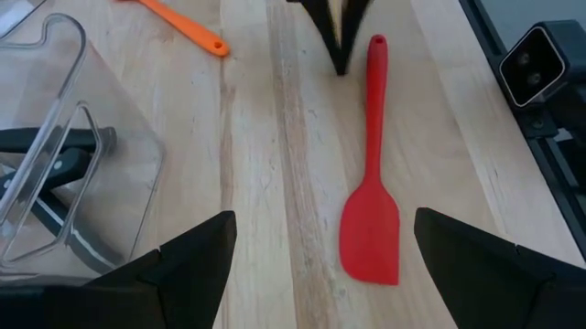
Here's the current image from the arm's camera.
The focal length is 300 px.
Q: Which way must you shift to be aligned with the long red silicone spatula seen at 372,210: left or right?
A: Right.
Q: Given the gripper's current pointing direction, how far ahead of the fingertips is the long red silicone spatula seen at 372,210?
A: Approximately 0.078 m.
